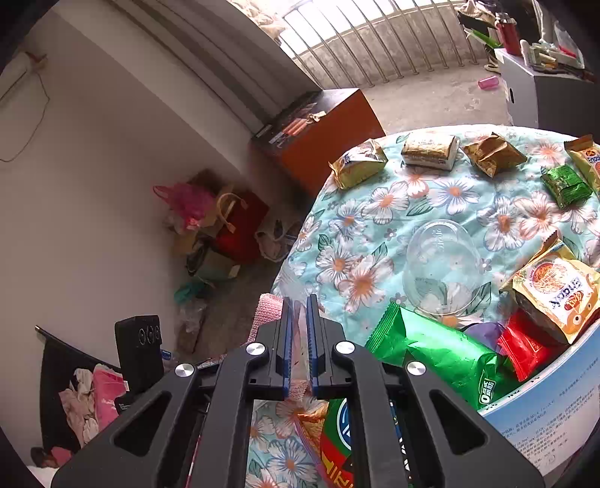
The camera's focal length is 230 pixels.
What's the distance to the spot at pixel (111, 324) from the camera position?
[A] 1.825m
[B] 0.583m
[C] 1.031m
C
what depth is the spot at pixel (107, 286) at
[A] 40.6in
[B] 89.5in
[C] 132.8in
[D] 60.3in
A
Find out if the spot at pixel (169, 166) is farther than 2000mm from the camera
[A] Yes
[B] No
B
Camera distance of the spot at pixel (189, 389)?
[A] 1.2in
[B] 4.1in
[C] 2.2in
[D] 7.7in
C
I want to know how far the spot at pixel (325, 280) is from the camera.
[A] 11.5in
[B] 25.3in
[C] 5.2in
A
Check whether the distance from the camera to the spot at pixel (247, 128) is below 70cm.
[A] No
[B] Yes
A
